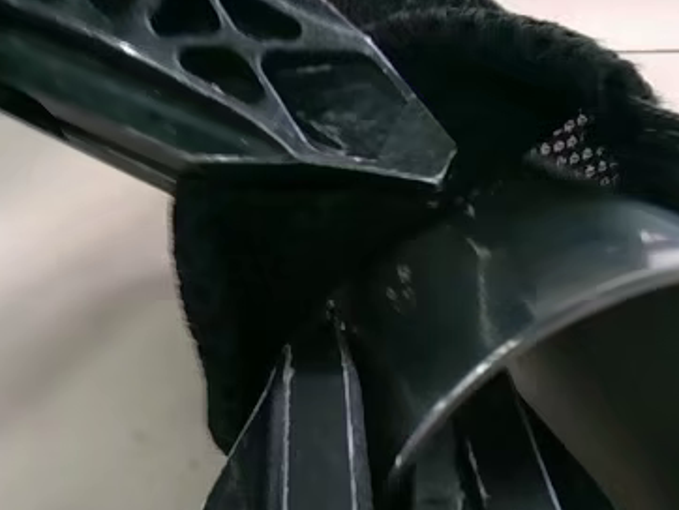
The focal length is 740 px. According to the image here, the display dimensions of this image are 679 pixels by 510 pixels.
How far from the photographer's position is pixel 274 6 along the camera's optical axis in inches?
3.33

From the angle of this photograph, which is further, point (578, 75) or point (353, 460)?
point (578, 75)

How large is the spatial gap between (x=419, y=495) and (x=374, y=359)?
16 mm

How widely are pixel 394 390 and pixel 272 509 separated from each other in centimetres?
1.7

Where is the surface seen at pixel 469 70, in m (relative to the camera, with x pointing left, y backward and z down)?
(-0.016, -0.091, -0.022)

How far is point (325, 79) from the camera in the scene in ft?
0.280

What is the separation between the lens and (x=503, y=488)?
0.208ft

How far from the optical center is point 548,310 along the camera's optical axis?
0.219 feet

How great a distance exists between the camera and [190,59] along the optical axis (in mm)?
79

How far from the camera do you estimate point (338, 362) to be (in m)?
0.076

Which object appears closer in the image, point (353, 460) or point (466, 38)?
point (353, 460)

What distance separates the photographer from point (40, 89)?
8.2cm

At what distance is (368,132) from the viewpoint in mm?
84

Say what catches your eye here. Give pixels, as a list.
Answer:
- shiny cup [636,381]

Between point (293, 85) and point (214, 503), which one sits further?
point (293, 85)

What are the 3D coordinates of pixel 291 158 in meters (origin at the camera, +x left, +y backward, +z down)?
(0.005, -0.078, -0.010)

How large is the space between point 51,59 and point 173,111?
0.016 meters
